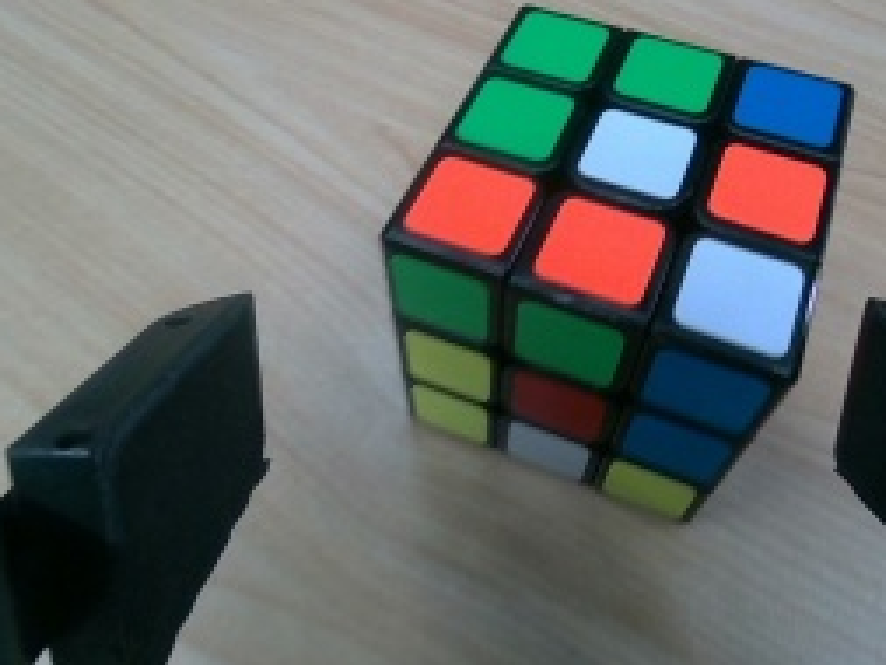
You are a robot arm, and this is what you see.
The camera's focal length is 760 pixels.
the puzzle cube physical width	5.5 cm.
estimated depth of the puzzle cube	9.9 cm.
